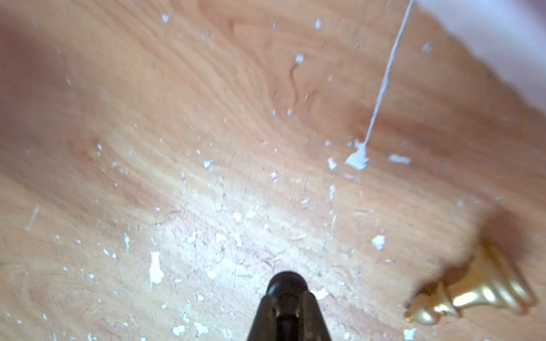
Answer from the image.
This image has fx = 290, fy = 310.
The image puts the point at [409, 175] at a depth of 15.1cm.
Checking the point at [192, 223] against the point at [482, 199], the farther from the camera turns out to be the point at [192, 223].
The point at [409, 175] and the point at [361, 19] sit about 7.9cm from each other.
The z-distance from the camera to the point at [361, 19] is 14.2cm.
The depth of the point at [351, 153] is 15.5cm.
The camera's distance to the point at [123, 129] comes out to 18.4cm.
